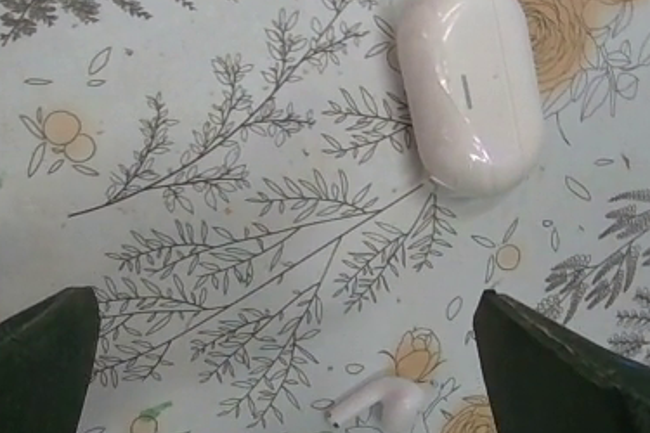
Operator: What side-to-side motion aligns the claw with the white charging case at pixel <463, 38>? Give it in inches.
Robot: Best guess: 2.0 inches to the right.
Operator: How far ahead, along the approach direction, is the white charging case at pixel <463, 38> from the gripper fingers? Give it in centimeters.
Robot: The white charging case at pixel <463, 38>: 8.4 centimeters.
